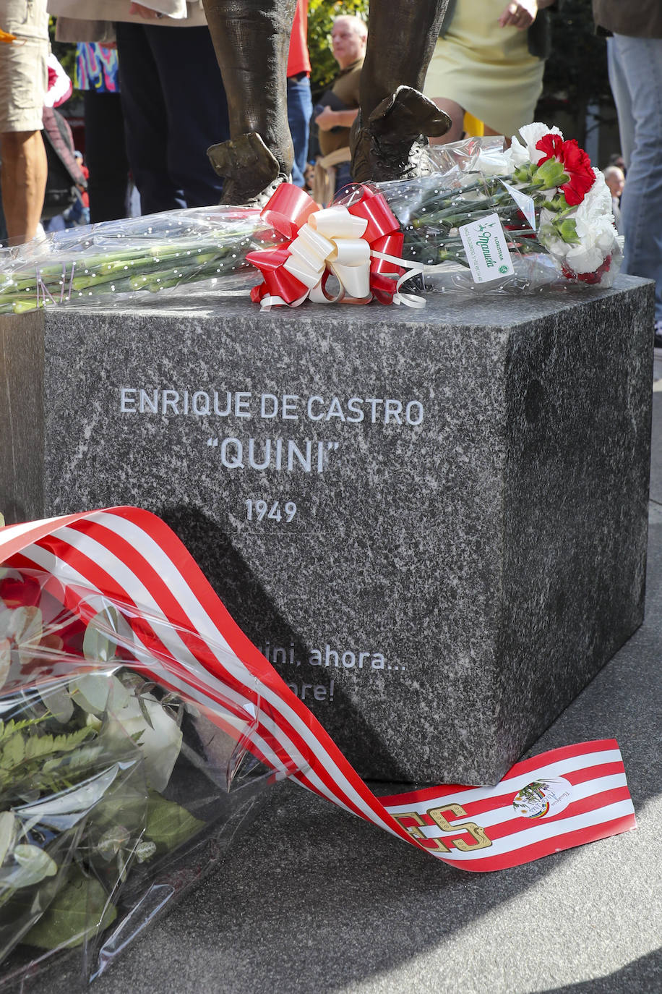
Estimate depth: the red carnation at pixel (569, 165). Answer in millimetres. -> 1946 mm
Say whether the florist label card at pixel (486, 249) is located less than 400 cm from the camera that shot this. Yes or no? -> yes
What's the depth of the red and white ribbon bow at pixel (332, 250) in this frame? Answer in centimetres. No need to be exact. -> 184 cm
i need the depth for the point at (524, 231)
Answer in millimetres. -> 1956 mm
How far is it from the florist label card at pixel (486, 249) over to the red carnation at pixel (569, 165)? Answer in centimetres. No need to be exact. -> 13 cm
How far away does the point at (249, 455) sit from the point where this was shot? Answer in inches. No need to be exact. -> 69 in
